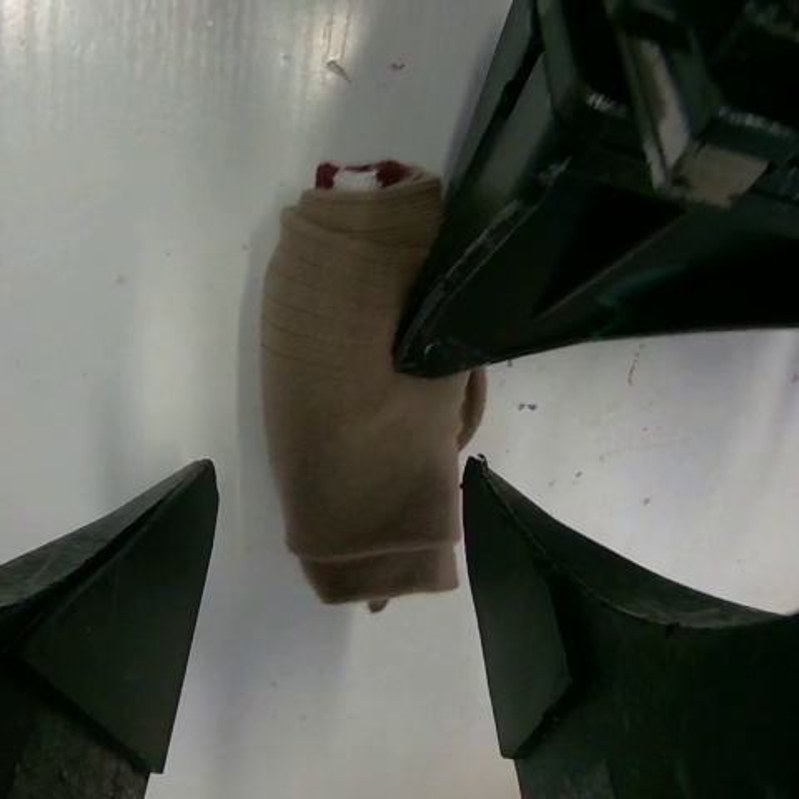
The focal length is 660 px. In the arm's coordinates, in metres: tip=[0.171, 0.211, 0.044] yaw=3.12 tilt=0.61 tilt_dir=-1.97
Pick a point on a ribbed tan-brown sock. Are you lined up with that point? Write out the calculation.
Ribbed tan-brown sock: pixel (367, 436)
Going straight down, the gripper lands at: (332, 468)
Offset right in the image ~ 0.008 m
Offset up in the image ~ 0.007 m
Image right, in the arm's axes = (cos(yaw), sin(yaw)) = (cos(3.12), sin(3.12)) = (-1.000, 0.022)
Image up, in the arm's axes = (-sin(yaw), cos(yaw)) = (-0.022, -1.000)
Move = offset right * image right + offset up * image up = 0.008 * (-1.000, 0.022) + 0.007 * (-0.022, -1.000) = (-0.008, -0.007) m
New position = tip + move = (0.171, 0.211) + (-0.008, -0.007) = (0.163, 0.204) m
Distance to move = sqrt((-0.008)**2 + (-0.007)**2) = 0.011 m
Lined up (within 0.02 m)? 0.011 < 0.02, so yes
